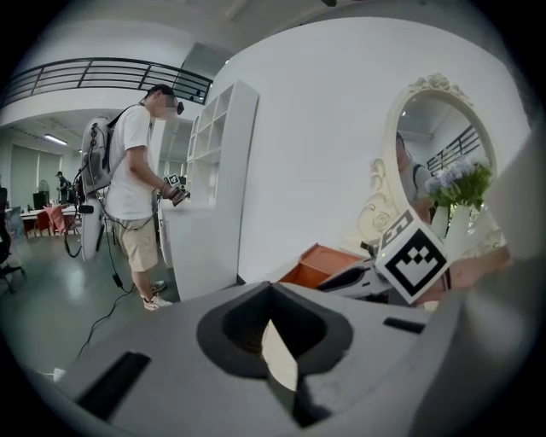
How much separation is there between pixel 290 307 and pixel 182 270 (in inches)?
40.61

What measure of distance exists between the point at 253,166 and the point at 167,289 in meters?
1.377

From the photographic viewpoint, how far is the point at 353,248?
0.362 meters

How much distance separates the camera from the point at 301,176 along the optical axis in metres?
0.693

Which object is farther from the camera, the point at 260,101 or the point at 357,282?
the point at 260,101

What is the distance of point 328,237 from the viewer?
0.603m

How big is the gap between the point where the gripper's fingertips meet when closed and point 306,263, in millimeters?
200

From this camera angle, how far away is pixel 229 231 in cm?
105.7

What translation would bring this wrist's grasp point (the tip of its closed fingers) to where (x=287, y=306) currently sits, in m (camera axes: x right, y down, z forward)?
(0.003, 0.006, -0.033)

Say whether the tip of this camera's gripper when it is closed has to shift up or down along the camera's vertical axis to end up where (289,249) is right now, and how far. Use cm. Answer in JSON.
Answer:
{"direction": "down", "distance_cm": 13.6}

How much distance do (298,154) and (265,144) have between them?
1.041 feet

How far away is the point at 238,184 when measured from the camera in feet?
3.323

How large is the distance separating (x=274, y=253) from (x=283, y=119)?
933 mm

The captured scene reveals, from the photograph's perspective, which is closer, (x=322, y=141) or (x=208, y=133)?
(x=322, y=141)

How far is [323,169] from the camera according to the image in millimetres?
599

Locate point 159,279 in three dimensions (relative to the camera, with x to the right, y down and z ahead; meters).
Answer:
(-1.171, 0.635, 1.024)

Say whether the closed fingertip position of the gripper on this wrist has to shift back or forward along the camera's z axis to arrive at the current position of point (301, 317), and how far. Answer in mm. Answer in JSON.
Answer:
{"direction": "back", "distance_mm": 45}

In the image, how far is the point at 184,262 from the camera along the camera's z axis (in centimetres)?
80.0

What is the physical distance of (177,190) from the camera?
0.646 metres

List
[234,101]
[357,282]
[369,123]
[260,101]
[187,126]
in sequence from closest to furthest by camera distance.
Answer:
1. [357,282]
2. [369,123]
3. [234,101]
4. [260,101]
5. [187,126]

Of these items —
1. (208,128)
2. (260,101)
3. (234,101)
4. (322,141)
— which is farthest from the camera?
(208,128)

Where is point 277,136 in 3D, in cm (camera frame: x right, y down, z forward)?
(4.0, -56.2, 79.3)

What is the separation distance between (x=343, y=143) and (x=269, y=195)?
54.6 centimetres

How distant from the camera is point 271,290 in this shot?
9.6cm

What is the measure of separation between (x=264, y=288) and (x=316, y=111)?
86.3 cm

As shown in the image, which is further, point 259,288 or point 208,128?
point 208,128

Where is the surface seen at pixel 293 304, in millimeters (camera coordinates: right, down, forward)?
(14, 54, 72)
